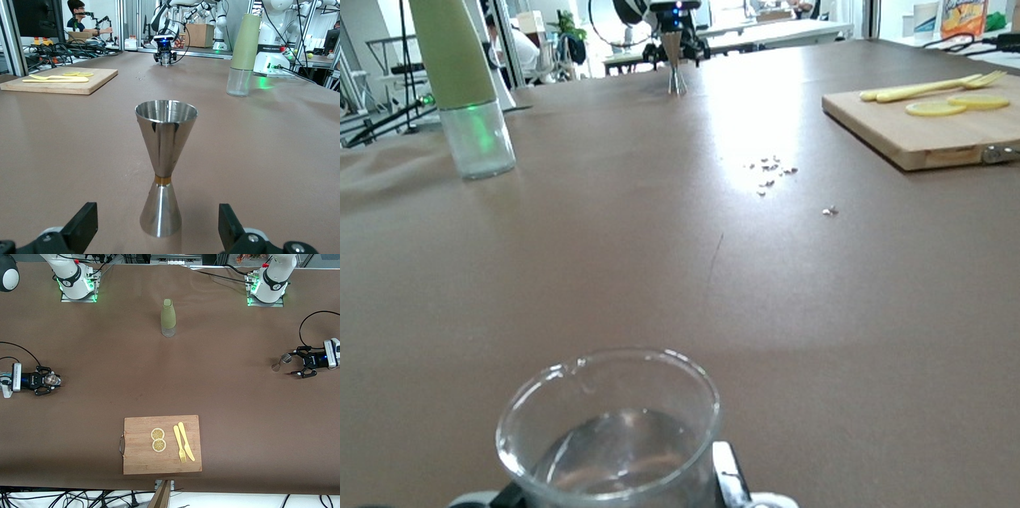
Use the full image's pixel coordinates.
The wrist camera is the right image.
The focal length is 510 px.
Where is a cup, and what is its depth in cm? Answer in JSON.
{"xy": [612, 474], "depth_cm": 14.7}
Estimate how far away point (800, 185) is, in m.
0.432
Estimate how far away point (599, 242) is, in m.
0.378
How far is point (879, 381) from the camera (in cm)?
20.4
